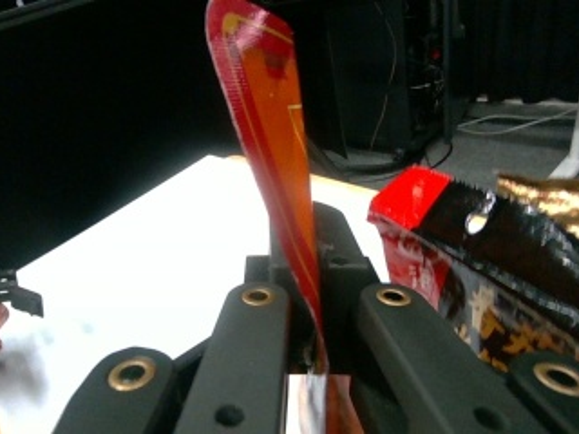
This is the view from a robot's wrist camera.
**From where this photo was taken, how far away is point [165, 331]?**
0.434 m

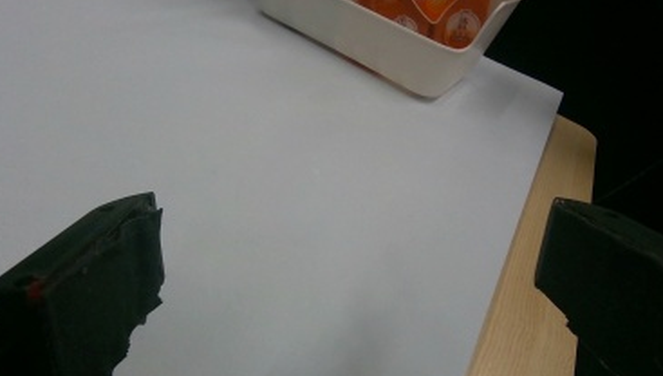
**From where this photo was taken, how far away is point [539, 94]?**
0.471 m

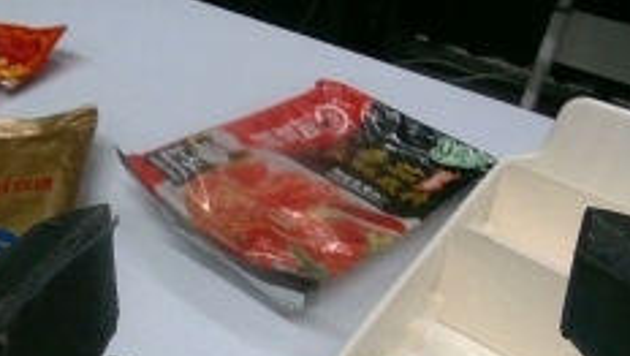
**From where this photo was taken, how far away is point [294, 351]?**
0.275 m

